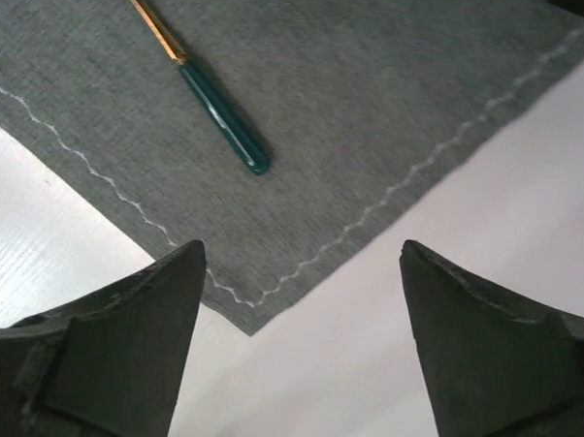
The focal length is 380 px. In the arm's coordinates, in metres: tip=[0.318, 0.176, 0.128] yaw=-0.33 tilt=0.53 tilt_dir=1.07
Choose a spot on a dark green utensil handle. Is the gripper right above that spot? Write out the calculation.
Dark green utensil handle: pixel (248, 148)
Spot straight below the gripper: (285, 165)
Offset right in the image ~ -0.024 m
Offset up in the image ~ 0.014 m
Image right, in the arm's axes = (cos(yaw), sin(yaw)) = (cos(-0.33), sin(-0.33)) = (0.946, -0.324)
Image up, in the arm's axes = (-sin(yaw), cos(yaw)) = (0.324, 0.946)
Move = offset right * image right + offset up * image up = -0.024 * (0.946, -0.324) + 0.014 * (0.324, 0.946) = (-0.018, 0.021) m
Target = tip + move = (0.318, 0.176) + (-0.018, 0.021) = (0.300, 0.197) m
Distance to move = sqrt((-0.018)**2 + 0.021**2) = 0.028 m
Lined up (within 0.02 m)? 0.028 >= 0.02, so no
